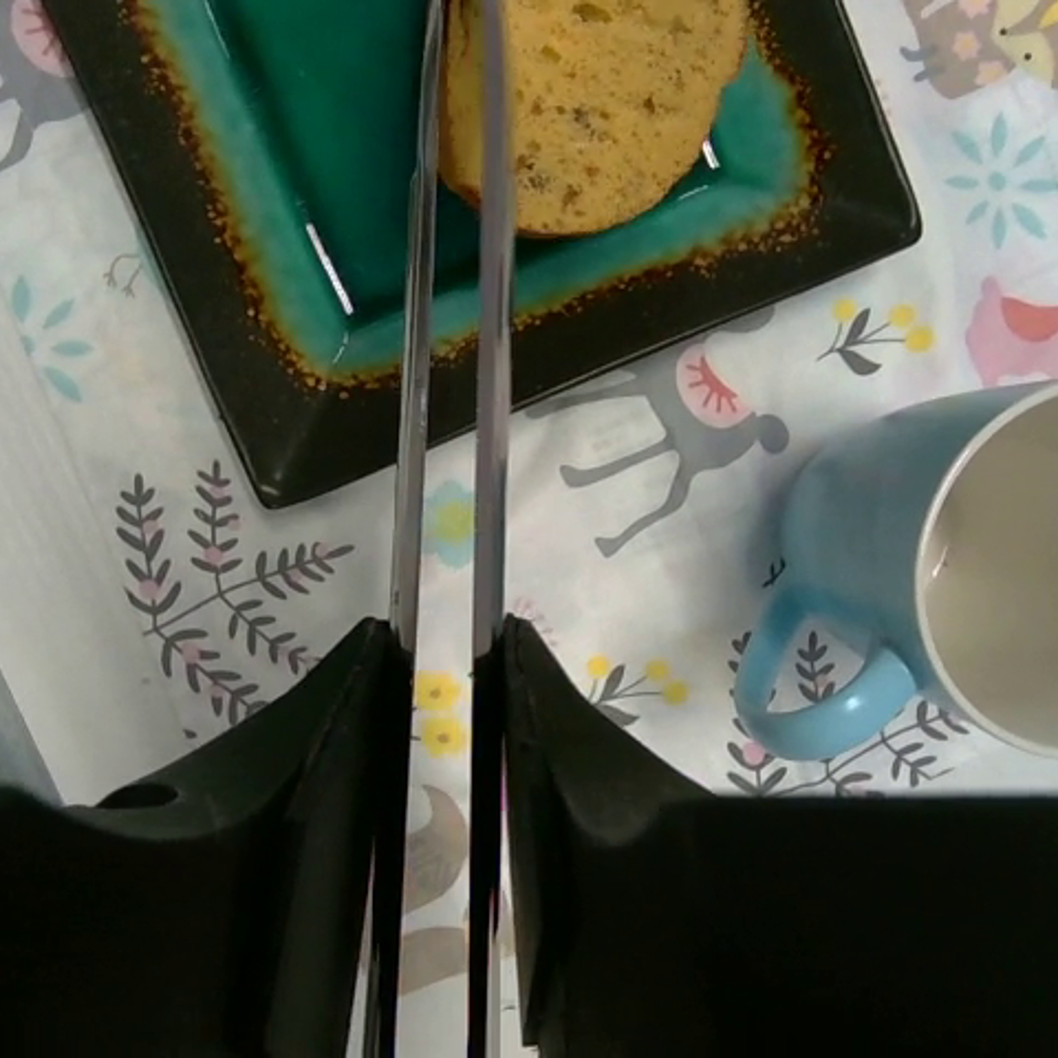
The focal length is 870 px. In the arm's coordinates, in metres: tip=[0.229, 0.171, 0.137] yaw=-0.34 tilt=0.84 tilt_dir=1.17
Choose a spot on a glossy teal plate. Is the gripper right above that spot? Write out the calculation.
Glossy teal plate: pixel (254, 115)
Where the gripper would land: (436, 573)
Offset right in the image ≈ -0.053 m
Offset up in the image ≈ 0.134 m
Image right, in the arm's axes = (cos(yaw), sin(yaw)) = (cos(-0.34), sin(-0.34)) = (0.943, -0.333)
Image up, in the arm's axes = (-sin(yaw), cos(yaw)) = (0.333, 0.943)
Move = offset right * image right + offset up * image up = -0.053 * (0.943, -0.333) + 0.134 * (0.333, 0.943) = (-0.005, 0.144) m
New position = tip + move = (0.229, 0.171) + (-0.005, 0.144) = (0.224, 0.315) m
Distance to move = sqrt((-0.005)^2 + 0.144^2) = 0.144 m
Lined up (within 0.02 m)? 0.144 >= 0.02, so no
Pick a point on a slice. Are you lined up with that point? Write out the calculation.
Slice: pixel (618, 78)
Where the gripper would land: (436, 573)
Offset right in the image ≈ 0.043 m
Offset up in the image ≈ 0.125 m
Image right, in the arm's axes = (cos(yaw), sin(yaw)) = (cos(-0.34), sin(-0.34)) = (0.943, -0.333)
Image up, in the arm's axes = (-sin(yaw), cos(yaw)) = (0.333, 0.943)
Move = offset right * image right + offset up * image up = 0.043 * (0.943, -0.333) + 0.125 * (0.333, 0.943) = (0.082, 0.104) m
New position = tip + move = (0.229, 0.171) + (0.082, 0.104) = (0.311, 0.275) m
Distance to move = sqrt(0.082^2 + 0.104^2) = 0.132 m
Lined up (within 0.02 m)? 0.132 >= 0.02, so no
